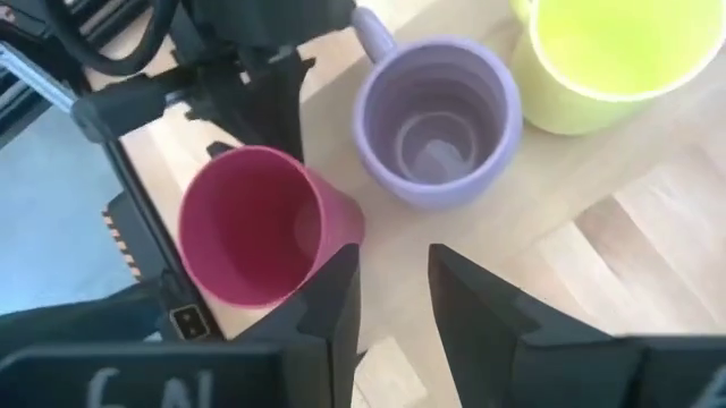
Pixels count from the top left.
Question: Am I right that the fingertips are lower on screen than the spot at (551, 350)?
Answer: no

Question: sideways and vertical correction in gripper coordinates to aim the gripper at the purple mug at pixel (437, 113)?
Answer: right by 4.8 centimeters; up by 2.1 centimeters

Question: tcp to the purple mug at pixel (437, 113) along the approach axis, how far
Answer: 19.6 centimeters

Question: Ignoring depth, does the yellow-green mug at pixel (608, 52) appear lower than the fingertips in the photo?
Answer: no

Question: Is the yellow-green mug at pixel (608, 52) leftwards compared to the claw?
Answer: no

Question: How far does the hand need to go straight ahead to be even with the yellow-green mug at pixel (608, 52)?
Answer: 19.3 centimeters

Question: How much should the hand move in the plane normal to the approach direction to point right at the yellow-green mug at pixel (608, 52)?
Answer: right by 16.9 centimeters; up by 6.6 centimeters

